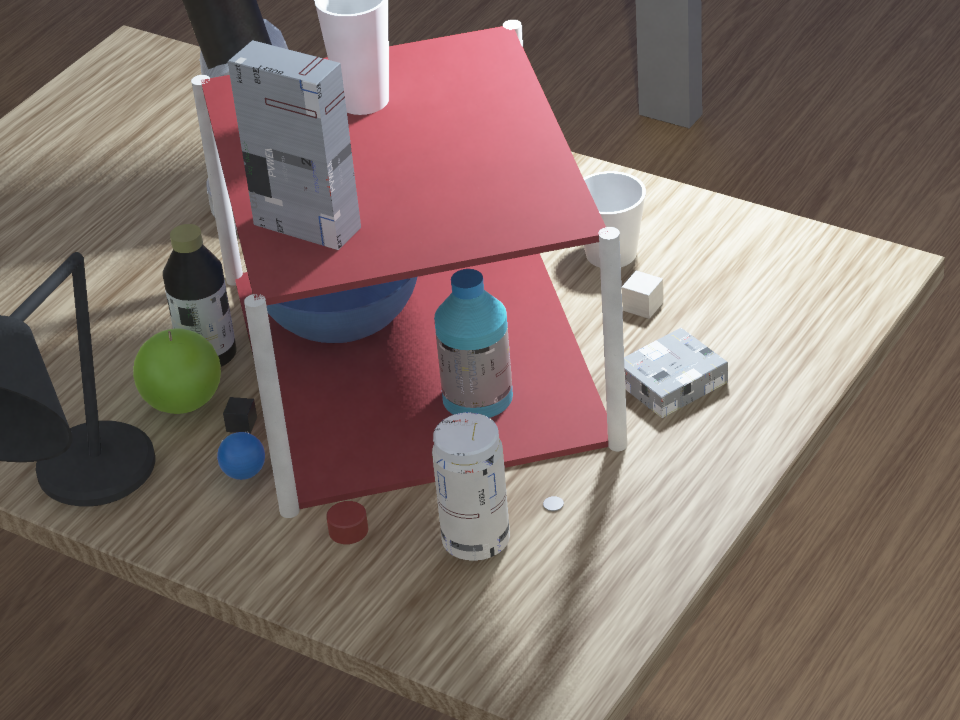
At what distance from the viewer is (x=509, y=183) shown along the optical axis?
206.3 cm

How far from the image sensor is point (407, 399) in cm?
221.0

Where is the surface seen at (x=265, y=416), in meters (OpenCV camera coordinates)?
(-0.189, 0.050, 2.029)

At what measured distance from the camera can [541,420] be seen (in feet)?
7.127

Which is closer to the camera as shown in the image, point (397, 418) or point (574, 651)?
point (574, 651)

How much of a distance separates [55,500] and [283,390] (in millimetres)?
246

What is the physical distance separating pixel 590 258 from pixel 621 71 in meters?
1.825

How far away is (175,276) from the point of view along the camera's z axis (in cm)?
221.5

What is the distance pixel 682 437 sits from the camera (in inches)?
84.69

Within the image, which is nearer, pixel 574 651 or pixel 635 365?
pixel 574 651

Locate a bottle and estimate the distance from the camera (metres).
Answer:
(198, 291), 2.217 metres

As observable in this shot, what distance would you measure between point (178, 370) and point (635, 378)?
434mm

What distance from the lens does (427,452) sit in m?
2.148

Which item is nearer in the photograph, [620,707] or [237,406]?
[620,707]

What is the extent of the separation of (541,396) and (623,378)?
0.429 ft

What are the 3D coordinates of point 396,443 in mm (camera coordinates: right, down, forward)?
(-79, 79, 2161)

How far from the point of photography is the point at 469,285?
2.107 m

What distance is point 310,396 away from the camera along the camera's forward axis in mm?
2224

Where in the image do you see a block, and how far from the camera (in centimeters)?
[240,415], 218.5 centimeters
